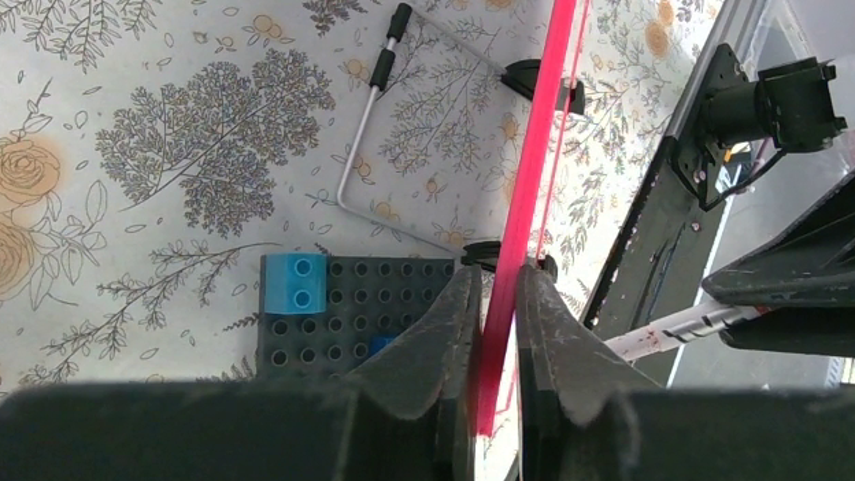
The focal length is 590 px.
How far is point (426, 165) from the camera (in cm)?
40.8
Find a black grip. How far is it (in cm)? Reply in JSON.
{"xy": [400, 18], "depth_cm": 39.7}
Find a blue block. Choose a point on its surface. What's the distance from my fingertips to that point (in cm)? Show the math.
Where the fingertips would meet: at (505, 283), depth: about 14.9 cm
Blue block: at (291, 272), depth: about 31.3 cm
Ahead = object depth - fingertip depth = 31.3 - 14.9 = 16.4 cm
Right of the fingertips: about -11.6 cm
Down from the fingertips: about 1.5 cm
Total distance = sqrt(ahead^2 + right^2 + down^2) = sqrt(16.4^2 + (-11.6)^2 + 1.5^2) = 20.1 cm
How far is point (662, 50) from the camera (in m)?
0.620
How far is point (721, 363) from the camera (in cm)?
63.8
